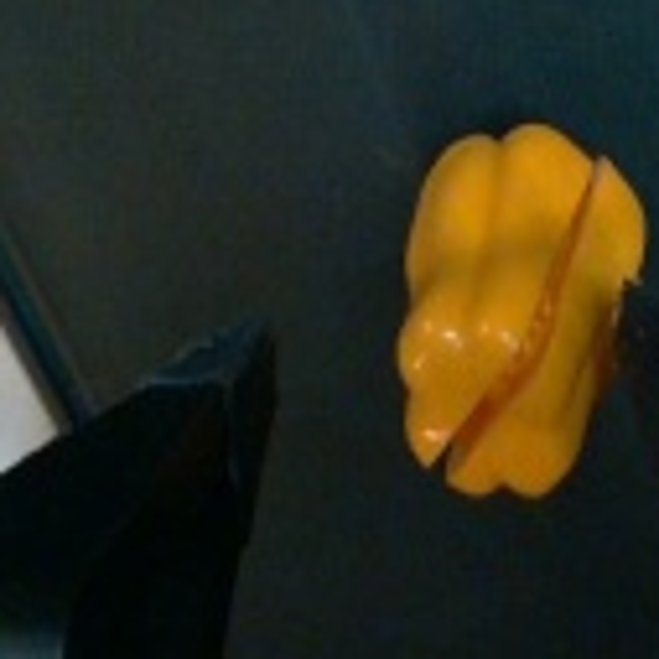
1. Please tell me the depth of the squash near (516,308) as seen from the camera.
0.142 metres
2. Measure how far the squash near (516,308) and point (402,640) are from each other.
0.118 metres
3. Is distance camera to point (402,640) smaller than 0.13 metres?
No
4. 0.5 metres — is point (422,651) closer than that to the camera?
Yes
5. i need the depth for point (173,308)
0.221 metres
